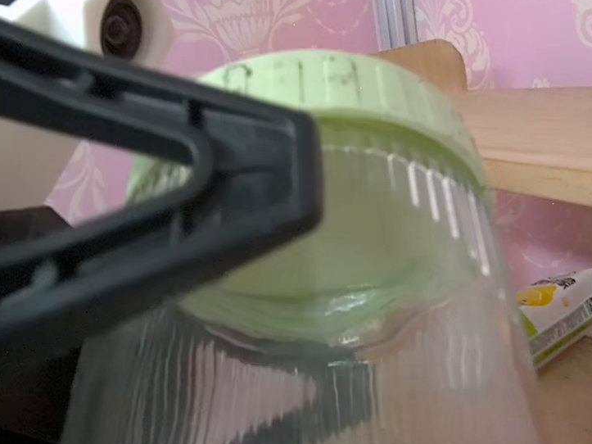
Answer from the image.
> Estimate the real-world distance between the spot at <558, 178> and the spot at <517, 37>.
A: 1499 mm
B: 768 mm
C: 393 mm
C
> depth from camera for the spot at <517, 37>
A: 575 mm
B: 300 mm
A
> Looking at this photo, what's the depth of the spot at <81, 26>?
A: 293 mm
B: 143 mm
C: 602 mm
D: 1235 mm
B
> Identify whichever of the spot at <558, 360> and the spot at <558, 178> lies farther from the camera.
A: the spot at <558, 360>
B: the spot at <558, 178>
A
